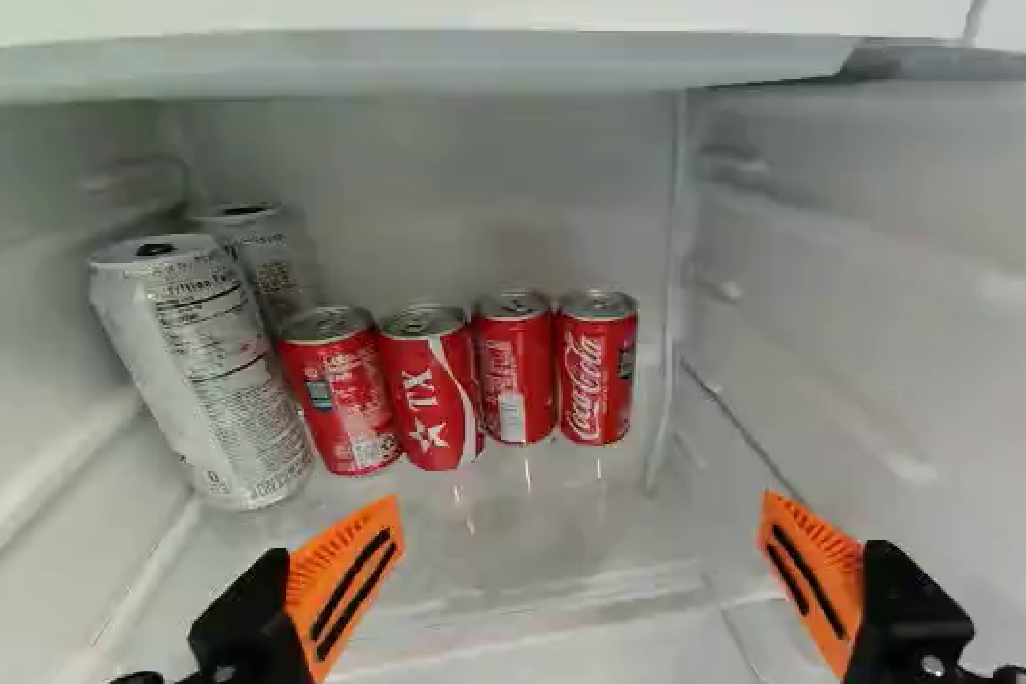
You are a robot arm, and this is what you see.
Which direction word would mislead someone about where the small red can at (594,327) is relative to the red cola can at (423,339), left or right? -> left
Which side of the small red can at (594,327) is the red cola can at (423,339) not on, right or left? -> right
